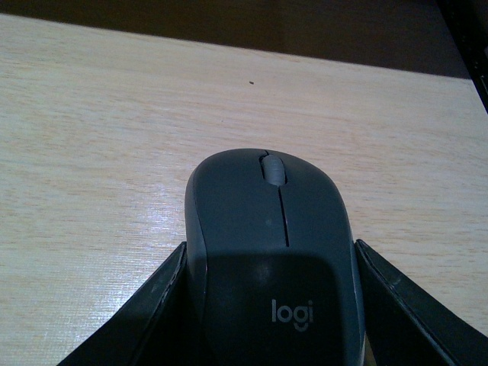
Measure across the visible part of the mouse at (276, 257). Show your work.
True size ~ 4.9 cm
Edges: (187, 259), (355, 256)
Size in the image = sqrt((355 - 187)**2 + (259 - 256)**2) = 168 px
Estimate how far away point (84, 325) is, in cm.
9.6
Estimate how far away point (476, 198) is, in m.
0.14
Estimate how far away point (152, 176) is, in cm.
12.5
